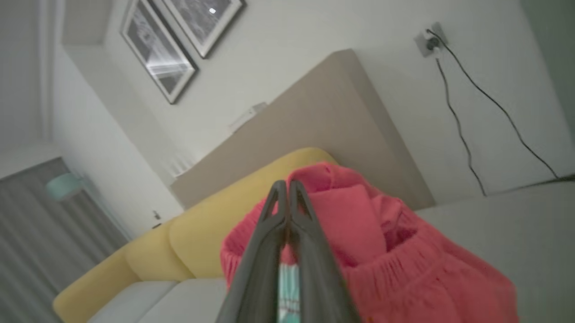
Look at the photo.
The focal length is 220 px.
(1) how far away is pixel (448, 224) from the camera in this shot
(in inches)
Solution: Around 19.8 in.
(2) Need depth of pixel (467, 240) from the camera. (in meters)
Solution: About 0.430 m.
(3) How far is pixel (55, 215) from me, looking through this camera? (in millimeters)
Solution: 2507 mm.
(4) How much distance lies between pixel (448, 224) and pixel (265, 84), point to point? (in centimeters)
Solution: Looks like 101.6 cm.
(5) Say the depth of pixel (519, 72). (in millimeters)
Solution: The camera is 692 mm from pixel (519, 72).
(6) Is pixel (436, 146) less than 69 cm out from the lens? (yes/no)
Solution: No
